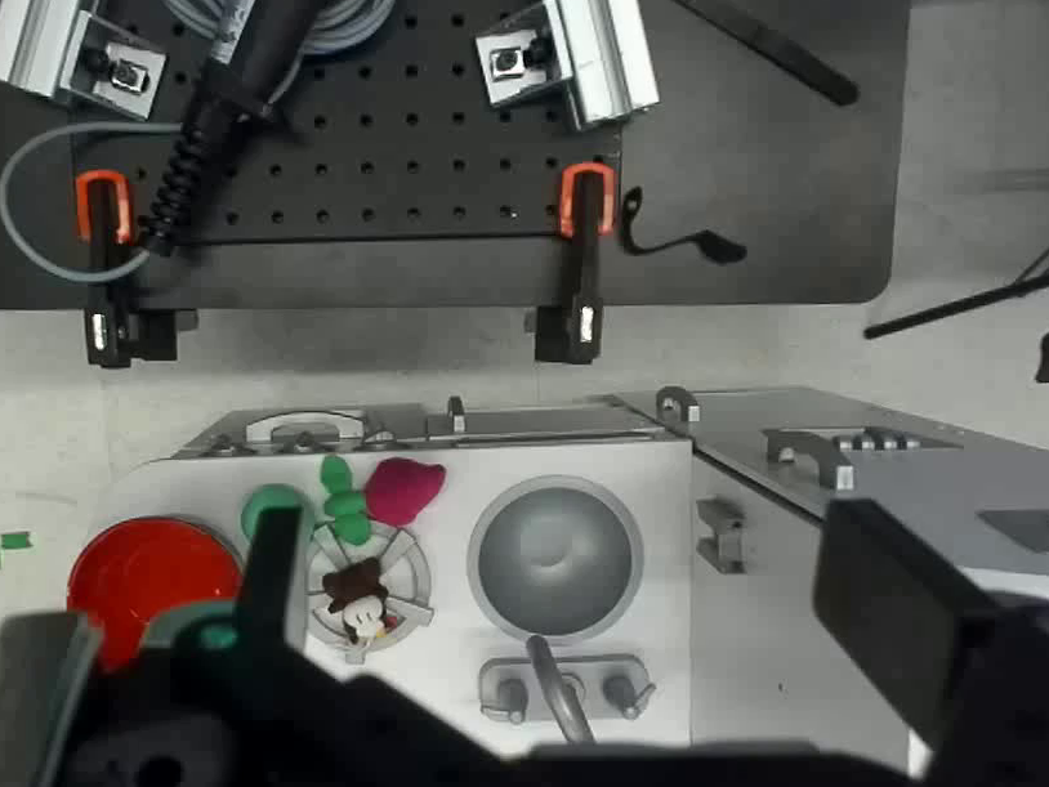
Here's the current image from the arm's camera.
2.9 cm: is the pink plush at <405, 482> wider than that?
yes

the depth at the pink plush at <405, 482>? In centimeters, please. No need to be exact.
85 cm, roughly.

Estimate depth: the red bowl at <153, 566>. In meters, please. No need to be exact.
Somewhere near 0.87 m.

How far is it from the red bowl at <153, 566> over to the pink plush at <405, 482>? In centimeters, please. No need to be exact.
Roughly 25 cm in a straight line.

